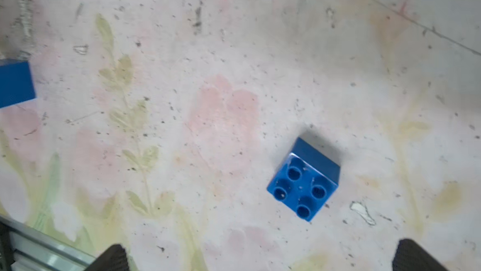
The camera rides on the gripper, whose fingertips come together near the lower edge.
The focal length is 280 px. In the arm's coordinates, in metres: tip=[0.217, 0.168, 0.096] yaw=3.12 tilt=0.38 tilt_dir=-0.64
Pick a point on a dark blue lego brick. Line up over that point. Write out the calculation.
Dark blue lego brick: pixel (304, 183)
Spot straight below the gripper: (297, 164)
Offset right in the picture ≈ 0.004 m
Offset up in the picture ≈ -0.011 m
Picture right, in the arm's axes = (cos(yaw), sin(yaw)) = (cos(3.12), sin(3.12)) = (-1.000, 0.022)
Picture up, in the arm's axes = (-sin(yaw), cos(yaw)) = (-0.022, -1.000)
Move = offset right * picture right + offset up * picture up = 0.004 * (-1.000, 0.022) + (-0.011) * (-0.022, -1.000) = (-0.004, 0.011) m
Target = tip + move = (0.217, 0.168) + (-0.004, 0.011) = (0.213, 0.179) m
Length of the move = sqrt((-0.004)^2 + 0.011^2) = 0.012 m
Lined up already (within 0.02 m)? 0.012 < 0.02, so yes
